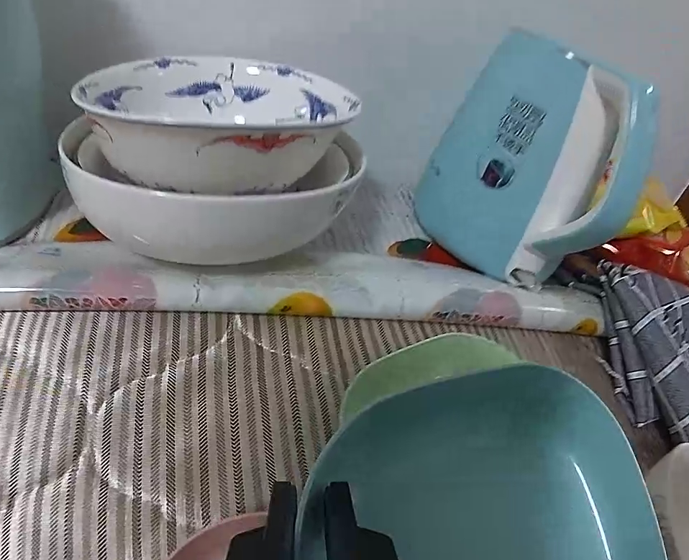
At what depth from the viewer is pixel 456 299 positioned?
0.950 ft

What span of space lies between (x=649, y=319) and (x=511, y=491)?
0.815 feet

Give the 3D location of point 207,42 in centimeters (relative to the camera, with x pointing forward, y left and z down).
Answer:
(31.5, 10.4, -20.2)

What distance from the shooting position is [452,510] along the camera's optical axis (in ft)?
0.447

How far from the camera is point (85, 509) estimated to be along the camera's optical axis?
15.0 cm

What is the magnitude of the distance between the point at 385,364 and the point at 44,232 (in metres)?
0.247

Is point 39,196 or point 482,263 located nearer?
point 39,196

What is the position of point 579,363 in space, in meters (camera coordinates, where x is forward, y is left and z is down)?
(0.328, -0.197, 0.059)

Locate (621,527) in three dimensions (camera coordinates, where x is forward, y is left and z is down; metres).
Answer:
(0.131, -0.115, 0.089)

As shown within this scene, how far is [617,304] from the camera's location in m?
0.325

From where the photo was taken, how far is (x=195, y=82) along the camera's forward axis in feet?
1.027

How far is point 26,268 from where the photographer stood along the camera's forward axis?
0.688 feet

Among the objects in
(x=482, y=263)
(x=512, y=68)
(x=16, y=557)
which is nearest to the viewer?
(x=16, y=557)

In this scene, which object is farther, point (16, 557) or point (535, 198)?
point (535, 198)

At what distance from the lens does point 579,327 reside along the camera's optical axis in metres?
0.336

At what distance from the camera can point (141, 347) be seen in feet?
0.719

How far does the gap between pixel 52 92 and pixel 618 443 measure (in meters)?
0.441

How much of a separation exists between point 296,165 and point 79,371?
15.9 centimetres

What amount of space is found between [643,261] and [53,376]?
0.531 m

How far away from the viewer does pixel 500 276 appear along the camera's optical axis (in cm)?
34.0

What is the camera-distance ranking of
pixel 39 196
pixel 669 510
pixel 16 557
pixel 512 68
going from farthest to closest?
pixel 512 68 > pixel 39 196 > pixel 669 510 > pixel 16 557

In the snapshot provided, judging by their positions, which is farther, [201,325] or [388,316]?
[388,316]

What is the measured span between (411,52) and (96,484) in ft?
1.310
